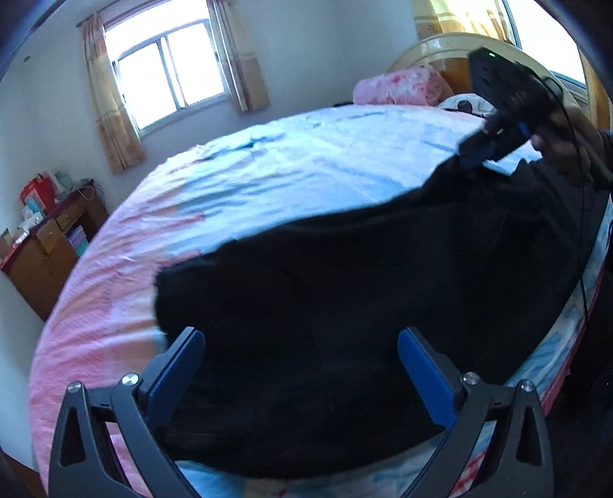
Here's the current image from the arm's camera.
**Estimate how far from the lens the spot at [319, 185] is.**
Roughly 32.6 centimeters

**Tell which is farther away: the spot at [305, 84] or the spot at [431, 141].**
The spot at [305, 84]

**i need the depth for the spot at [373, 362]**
Roughly 11.3 centimeters

